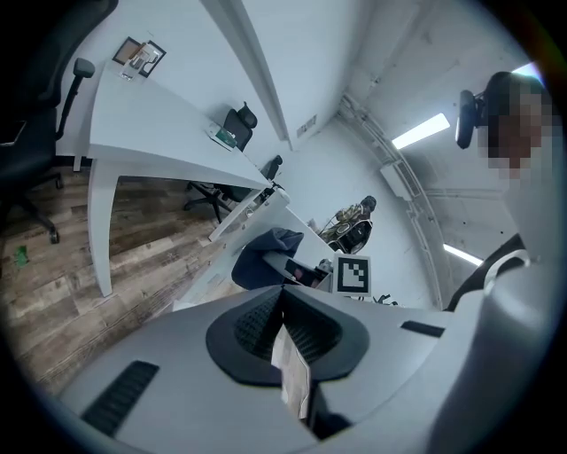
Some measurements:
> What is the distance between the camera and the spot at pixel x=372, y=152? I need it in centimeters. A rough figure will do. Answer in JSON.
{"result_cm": 272}
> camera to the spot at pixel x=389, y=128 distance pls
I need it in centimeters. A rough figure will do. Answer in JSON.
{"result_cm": 186}
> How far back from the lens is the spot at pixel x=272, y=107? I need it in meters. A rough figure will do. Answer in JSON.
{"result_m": 1.45}
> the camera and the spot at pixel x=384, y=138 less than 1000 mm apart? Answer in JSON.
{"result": false}
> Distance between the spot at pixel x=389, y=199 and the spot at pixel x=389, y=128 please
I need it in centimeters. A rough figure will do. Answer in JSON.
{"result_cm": 170}
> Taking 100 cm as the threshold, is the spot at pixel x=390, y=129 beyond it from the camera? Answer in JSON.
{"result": true}
